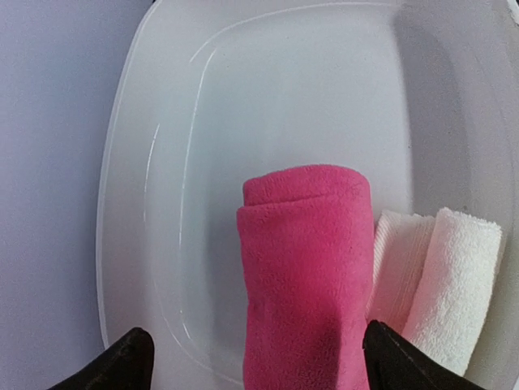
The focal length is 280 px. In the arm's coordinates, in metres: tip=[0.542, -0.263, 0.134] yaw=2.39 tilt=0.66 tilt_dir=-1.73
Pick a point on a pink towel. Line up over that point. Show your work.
Pink towel: pixel (305, 218)
Going straight down, the gripper lands at: (291, 312)
Offset right in the image: about 0.007 m
Offset up in the image: about 0.046 m
Image right, in the arm's axes = (cos(yaw), sin(yaw)) = (cos(2.39), sin(2.39)) = (-0.731, 0.683)
Image up, in the arm's axes = (-sin(yaw), cos(yaw)) = (-0.683, -0.731)
Move = offset right * image right + offset up * image up = 0.007 * (-0.731, 0.683) + 0.046 * (-0.683, -0.731) = (-0.037, -0.029) m
Target = tip + move = (0.542, -0.263) + (-0.037, -0.029) = (0.505, -0.292) m
Distance to move = sqrt((-0.037)^2 + (-0.029)^2) = 0.047 m
Lined up before the move (within 0.02 m)? 0.047 >= 0.02, so no
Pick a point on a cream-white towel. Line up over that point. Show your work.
Cream-white towel: pixel (452, 296)
Going straight down, the gripper lands at: (291, 312)
Offset right in the image: about 0.082 m
Offset up in the image: about 0.004 m
Image right, in the arm's axes = (cos(yaw), sin(yaw)) = (cos(2.39), sin(2.39)) = (-0.731, 0.683)
Image up, in the arm's axes = (-sin(yaw), cos(yaw)) = (-0.683, -0.731)
Move = offset right * image right + offset up * image up = 0.082 * (-0.731, 0.683) + 0.004 * (-0.683, -0.731) = (-0.063, 0.053) m
Target = tip + move = (0.542, -0.263) + (-0.063, 0.053) = (0.479, -0.210) m
Distance to move = sqrt((-0.063)^2 + 0.053^2) = 0.082 m
Lined up before the move (within 0.02 m)? 0.082 >= 0.02, so no
